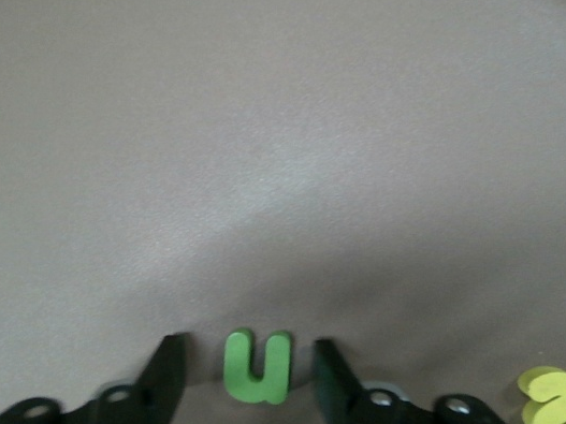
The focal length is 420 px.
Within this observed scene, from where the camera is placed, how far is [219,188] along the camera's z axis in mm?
163

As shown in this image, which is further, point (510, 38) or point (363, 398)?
point (510, 38)

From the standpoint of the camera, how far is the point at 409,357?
0.506 ft

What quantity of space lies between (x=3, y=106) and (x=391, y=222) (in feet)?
0.545

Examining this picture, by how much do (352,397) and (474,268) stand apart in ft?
0.236

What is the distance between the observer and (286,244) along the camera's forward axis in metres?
0.160

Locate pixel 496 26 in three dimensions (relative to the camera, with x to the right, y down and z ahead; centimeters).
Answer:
(8.4, -7.3, 16.1)

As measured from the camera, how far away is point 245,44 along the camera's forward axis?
16.6 cm

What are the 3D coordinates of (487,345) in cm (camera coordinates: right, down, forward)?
(7.4, 4.8, 15.3)

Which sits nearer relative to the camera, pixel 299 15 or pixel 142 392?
pixel 142 392

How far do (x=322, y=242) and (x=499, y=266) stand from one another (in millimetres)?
66

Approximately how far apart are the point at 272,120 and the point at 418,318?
93 mm

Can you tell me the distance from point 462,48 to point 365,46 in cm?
3.7

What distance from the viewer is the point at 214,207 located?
162 mm

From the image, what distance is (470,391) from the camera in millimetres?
152

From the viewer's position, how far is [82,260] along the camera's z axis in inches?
6.44

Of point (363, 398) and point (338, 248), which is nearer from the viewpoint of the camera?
point (363, 398)

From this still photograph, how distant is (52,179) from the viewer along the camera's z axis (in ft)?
0.547

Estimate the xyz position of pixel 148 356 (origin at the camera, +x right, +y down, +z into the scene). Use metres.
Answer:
(-0.051, 0.055, 0.159)

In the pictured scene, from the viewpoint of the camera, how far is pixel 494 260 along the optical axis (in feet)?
0.509

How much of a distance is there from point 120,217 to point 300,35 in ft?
0.335
